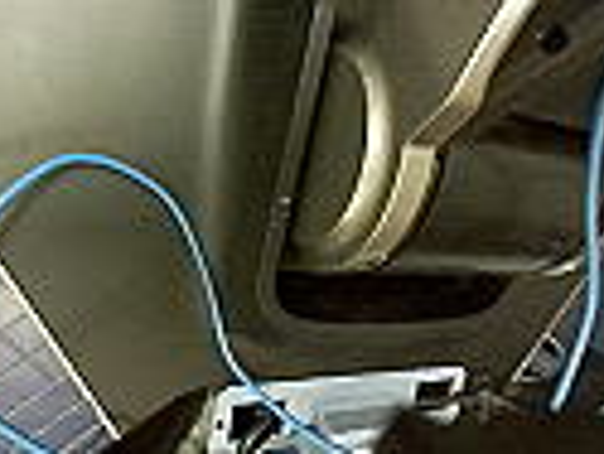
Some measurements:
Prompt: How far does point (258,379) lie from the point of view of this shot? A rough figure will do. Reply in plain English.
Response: Point (258,379) is at a depth of 276 millimetres.

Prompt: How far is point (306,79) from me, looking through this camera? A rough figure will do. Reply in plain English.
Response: The camera sees point (306,79) at a depth of 211 millimetres.

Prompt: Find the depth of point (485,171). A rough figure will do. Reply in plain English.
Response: The depth of point (485,171) is 201 millimetres.

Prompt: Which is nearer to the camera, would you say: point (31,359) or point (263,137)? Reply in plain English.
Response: Between point (263,137) and point (31,359), the nearer to the camera turns out to be point (263,137).

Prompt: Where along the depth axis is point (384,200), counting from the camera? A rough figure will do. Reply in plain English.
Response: Seen from the camera, point (384,200) lies at a depth of 191 millimetres.

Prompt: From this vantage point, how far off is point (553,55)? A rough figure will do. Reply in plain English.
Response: The camera depth at point (553,55) is 150 millimetres.

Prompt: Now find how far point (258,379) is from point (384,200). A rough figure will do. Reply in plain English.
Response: A string stretched from point (384,200) to point (258,379) would measure 152 millimetres.

